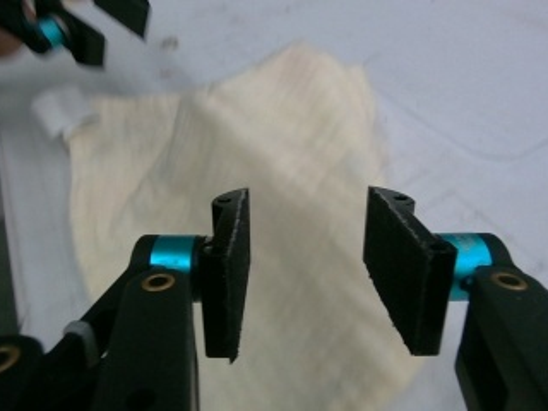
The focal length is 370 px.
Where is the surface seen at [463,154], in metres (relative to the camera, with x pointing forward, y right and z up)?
(0.234, 0.119, 0.032)

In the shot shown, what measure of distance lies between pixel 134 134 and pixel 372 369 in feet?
0.74

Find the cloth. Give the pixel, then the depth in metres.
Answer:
[250,172], 0.233 metres

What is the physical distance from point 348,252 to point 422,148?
0.09m

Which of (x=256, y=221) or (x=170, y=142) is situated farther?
(x=170, y=142)

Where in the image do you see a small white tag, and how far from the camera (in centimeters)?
(62, 108), 27.6 centimeters

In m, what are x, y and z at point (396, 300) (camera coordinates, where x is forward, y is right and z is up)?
(0.086, 0.028, -0.022)

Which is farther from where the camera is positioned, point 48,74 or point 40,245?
point 48,74

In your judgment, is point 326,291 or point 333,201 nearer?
point 326,291

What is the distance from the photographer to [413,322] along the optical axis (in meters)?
0.08

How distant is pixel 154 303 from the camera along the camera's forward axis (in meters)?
0.06

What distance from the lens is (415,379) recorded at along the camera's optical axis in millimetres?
157

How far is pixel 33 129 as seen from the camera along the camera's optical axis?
29.8 centimetres

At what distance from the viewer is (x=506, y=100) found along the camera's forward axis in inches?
10.33

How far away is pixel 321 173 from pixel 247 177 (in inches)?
1.80

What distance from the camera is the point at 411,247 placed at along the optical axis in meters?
0.08

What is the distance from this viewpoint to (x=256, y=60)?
0.33 m

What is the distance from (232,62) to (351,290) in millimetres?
233

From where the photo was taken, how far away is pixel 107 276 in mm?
204
